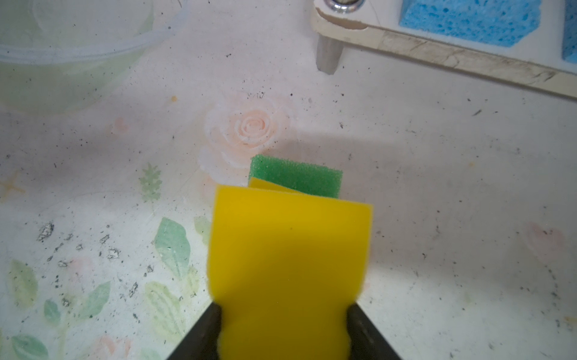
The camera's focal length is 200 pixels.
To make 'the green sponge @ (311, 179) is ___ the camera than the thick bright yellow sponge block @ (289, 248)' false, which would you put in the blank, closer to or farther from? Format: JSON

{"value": "closer to"}

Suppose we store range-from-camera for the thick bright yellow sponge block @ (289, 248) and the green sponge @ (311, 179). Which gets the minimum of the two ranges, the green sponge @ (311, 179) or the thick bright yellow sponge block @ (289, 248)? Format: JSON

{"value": "the thick bright yellow sponge block"}

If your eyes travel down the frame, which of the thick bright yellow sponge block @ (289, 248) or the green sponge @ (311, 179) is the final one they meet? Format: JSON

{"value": "the thick bright yellow sponge block"}

